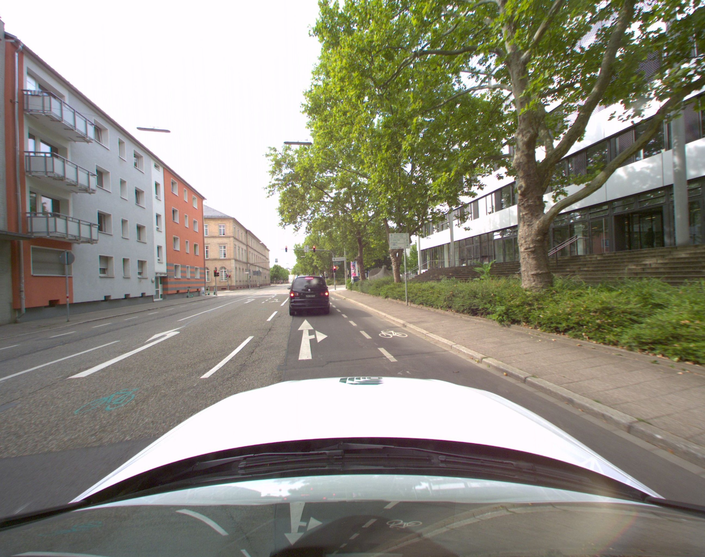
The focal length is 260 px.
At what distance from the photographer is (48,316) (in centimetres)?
1298

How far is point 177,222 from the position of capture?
1051 inches

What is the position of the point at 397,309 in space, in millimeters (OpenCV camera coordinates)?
(1749, 1431, 11558)

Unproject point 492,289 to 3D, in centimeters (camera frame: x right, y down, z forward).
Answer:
(380, 35, 741)

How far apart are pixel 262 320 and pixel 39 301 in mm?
11429

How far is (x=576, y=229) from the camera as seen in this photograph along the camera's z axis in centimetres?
1864

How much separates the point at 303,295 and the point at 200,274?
1075 inches

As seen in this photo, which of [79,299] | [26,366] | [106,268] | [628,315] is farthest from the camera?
[106,268]

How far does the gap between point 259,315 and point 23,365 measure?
6.81m

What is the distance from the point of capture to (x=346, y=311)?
12.6m

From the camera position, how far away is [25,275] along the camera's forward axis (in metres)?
11.8

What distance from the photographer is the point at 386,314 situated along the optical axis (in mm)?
10559

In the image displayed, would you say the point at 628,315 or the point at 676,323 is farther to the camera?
the point at 628,315

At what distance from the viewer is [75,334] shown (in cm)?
887

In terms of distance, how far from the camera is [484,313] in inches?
316

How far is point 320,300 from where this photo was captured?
36.1 feet

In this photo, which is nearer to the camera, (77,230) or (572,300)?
(572,300)

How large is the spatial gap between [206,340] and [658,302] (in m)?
9.59

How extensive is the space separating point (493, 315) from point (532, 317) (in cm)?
103

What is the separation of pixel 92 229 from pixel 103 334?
9.27m

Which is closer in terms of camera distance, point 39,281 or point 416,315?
point 416,315

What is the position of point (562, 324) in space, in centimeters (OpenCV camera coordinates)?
(421, 96, 542)

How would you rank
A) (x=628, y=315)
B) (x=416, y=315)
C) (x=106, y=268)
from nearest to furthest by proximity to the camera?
1. (x=628, y=315)
2. (x=416, y=315)
3. (x=106, y=268)
